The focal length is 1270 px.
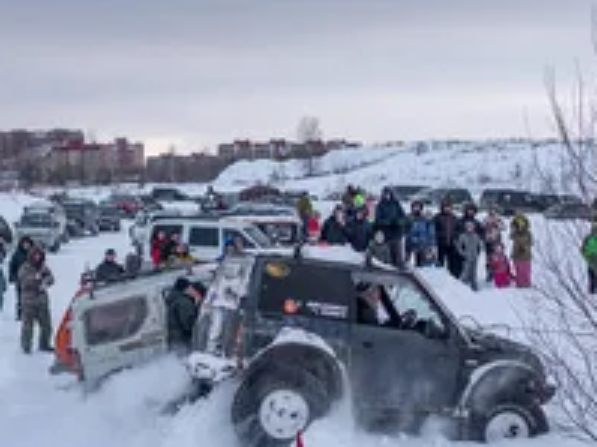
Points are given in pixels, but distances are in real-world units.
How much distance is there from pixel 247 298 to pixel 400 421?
1.82 meters

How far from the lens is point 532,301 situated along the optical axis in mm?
13035

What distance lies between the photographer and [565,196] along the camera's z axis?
11.5 metres

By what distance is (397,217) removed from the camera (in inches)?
991

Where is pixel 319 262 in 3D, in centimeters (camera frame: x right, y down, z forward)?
(20, 37, 1203)

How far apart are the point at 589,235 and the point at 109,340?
5712 mm

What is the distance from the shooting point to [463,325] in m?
12.7

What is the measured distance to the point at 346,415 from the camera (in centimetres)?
1150

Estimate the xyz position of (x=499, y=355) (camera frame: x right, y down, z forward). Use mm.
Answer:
(1900, 1247, 11863)

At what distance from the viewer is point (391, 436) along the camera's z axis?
1148 centimetres

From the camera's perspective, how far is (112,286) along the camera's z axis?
14982 millimetres

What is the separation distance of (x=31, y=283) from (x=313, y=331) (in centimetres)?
811

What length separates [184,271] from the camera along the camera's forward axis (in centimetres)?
1496

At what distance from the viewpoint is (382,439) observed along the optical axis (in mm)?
11166

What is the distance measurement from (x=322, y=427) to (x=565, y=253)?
290cm

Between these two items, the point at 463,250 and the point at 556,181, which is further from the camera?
the point at 463,250

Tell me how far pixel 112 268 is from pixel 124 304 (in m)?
4.60

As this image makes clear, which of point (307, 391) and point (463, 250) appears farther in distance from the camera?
point (463, 250)

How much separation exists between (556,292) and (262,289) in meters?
2.79

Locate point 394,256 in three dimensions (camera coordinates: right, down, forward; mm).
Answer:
(1848, 634, 24325)
